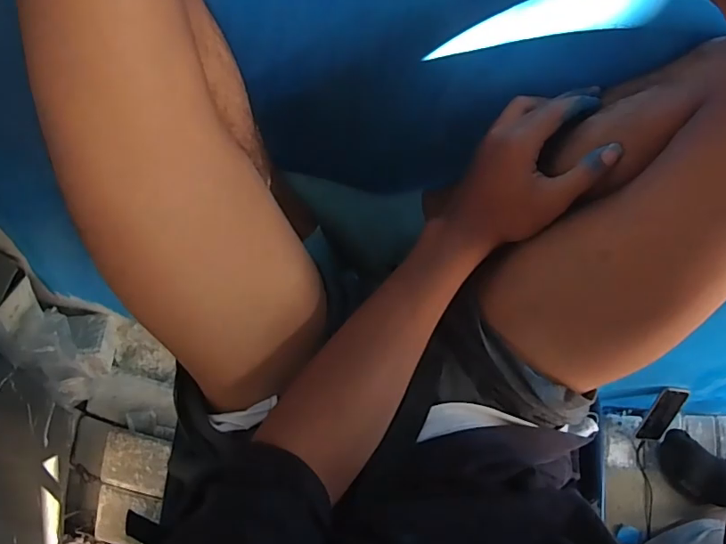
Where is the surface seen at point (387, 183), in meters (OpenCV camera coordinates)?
(0.024, -0.086, 0.530)

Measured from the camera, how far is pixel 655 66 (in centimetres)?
36.6

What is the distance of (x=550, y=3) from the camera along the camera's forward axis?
348mm

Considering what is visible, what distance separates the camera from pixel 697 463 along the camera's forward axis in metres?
0.97

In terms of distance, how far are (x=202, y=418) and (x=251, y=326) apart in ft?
0.31

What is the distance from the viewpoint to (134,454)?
0.90 meters

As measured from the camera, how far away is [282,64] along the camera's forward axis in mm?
449

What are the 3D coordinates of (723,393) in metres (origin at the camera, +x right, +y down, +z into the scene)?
(0.764, 0.284, 0.980)

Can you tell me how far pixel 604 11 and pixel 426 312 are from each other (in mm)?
261

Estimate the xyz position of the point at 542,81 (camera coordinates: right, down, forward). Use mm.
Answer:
(144, -157, 411)

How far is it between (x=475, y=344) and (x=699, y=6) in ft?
1.05

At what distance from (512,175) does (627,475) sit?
2.984 feet

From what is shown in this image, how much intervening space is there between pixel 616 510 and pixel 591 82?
957 millimetres

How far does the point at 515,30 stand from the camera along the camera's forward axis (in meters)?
0.38

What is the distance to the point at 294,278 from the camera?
1.297ft

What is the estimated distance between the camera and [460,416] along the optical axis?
40.7 centimetres

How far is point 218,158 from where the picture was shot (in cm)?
33.0
